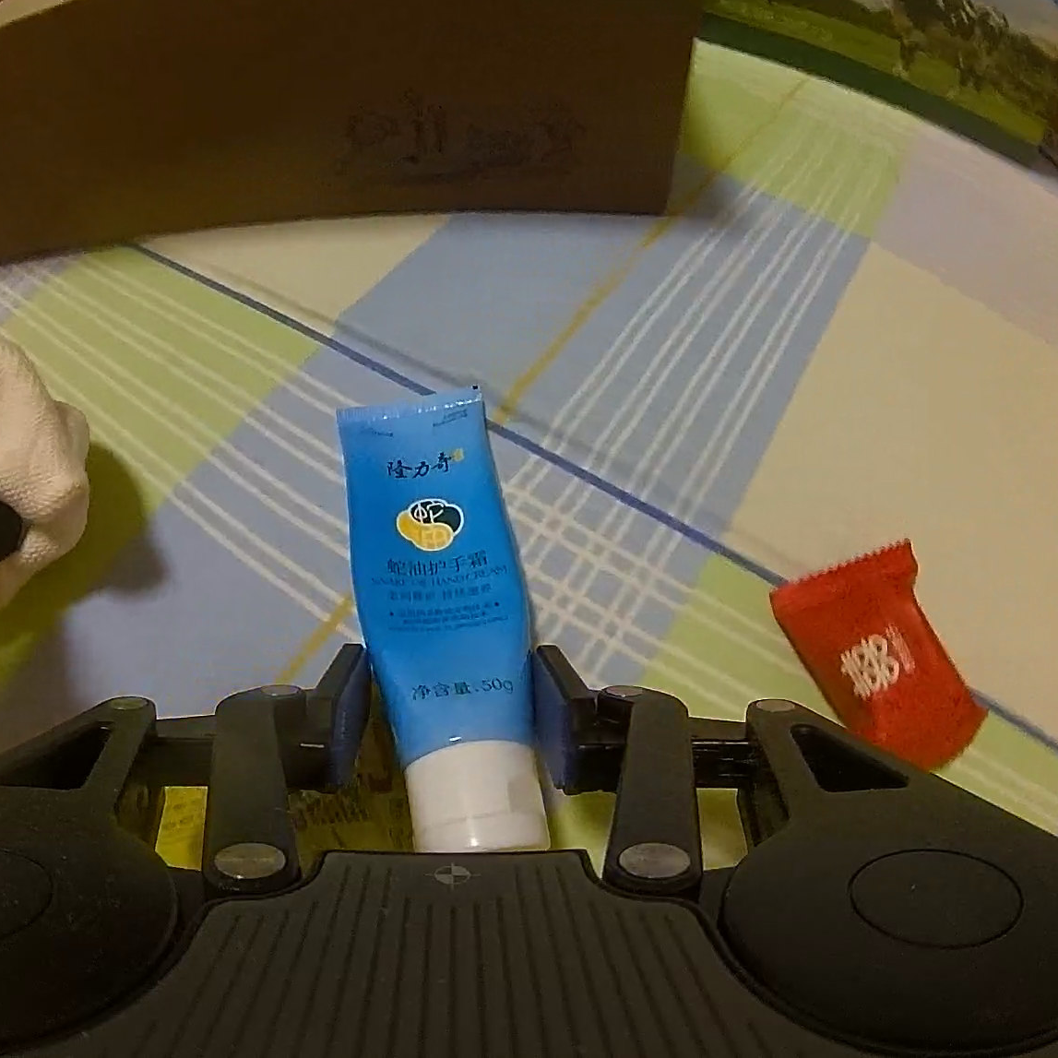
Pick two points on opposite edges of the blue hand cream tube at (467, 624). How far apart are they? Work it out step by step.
Physical size ≈ 3.4 cm
Edges: (365, 641), (528, 615)
Size in pixels = √((528 − 365)² + (641 − 615)²) = 165 px
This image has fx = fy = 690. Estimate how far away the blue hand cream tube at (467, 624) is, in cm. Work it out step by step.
Depth = focal length × physical size / size in pixels = 690 × 3.4 / 165 = 14.2 cm
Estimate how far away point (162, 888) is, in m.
0.051
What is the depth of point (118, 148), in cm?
22.5
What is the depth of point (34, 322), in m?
0.252
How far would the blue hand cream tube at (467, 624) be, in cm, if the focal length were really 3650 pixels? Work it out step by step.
Depth = focal length × physical size / size in pixels = 3650 × 3.4 / 165 = 75.2 cm
